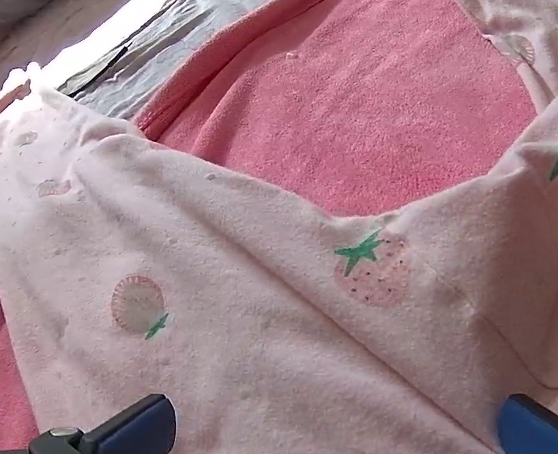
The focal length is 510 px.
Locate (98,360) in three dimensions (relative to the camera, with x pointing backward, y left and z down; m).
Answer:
(-0.208, 0.080, 0.056)

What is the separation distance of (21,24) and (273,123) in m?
0.707

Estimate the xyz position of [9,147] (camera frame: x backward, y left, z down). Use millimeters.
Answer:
(-417, 247, -77)

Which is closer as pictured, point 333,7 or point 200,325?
point 200,325

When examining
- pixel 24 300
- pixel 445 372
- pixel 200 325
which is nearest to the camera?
pixel 445 372

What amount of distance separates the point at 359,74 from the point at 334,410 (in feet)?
0.639

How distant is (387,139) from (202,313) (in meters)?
0.117

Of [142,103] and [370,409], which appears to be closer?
[370,409]

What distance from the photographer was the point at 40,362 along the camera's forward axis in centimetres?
22.2

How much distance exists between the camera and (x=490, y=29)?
0.264 m

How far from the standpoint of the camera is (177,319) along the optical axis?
208 millimetres

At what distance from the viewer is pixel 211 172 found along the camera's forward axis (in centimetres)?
24.2

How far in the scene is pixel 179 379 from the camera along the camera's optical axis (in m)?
0.189

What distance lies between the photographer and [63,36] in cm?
59.6

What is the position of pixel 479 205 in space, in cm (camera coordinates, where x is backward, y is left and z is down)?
(-16.6, -6.8, -0.8)

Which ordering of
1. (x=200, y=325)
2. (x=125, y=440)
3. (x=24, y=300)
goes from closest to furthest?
(x=125, y=440)
(x=200, y=325)
(x=24, y=300)

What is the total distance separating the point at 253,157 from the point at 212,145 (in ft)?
0.103

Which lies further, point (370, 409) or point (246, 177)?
point (246, 177)

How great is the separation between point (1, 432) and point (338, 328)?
0.185 meters

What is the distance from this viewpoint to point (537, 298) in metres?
0.149

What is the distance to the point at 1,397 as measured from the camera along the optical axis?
0.771 feet

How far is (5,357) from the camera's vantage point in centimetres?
25.3

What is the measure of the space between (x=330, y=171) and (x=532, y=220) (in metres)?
0.103
